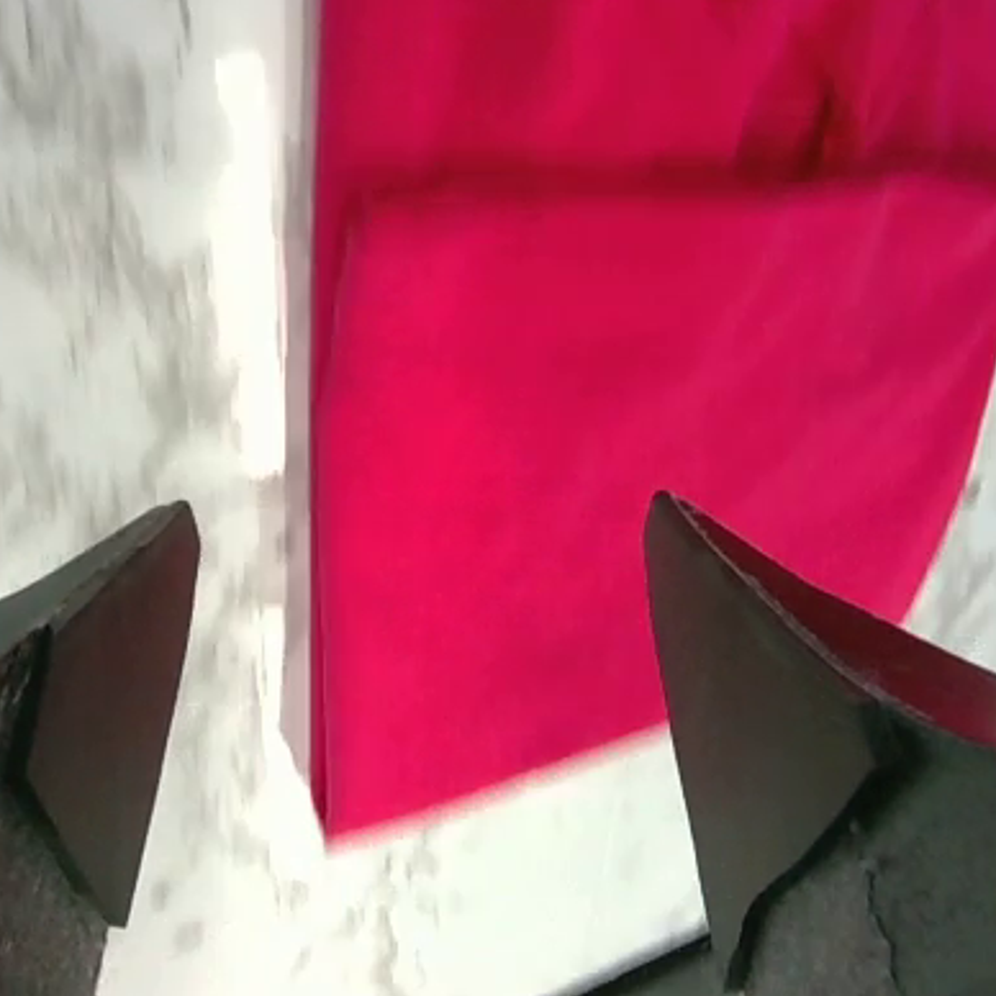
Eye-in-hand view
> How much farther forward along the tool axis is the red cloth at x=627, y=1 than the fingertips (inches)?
5.3 inches
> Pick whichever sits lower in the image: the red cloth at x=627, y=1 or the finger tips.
the finger tips
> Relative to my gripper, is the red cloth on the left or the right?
right
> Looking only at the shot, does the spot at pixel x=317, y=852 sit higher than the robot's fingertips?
no
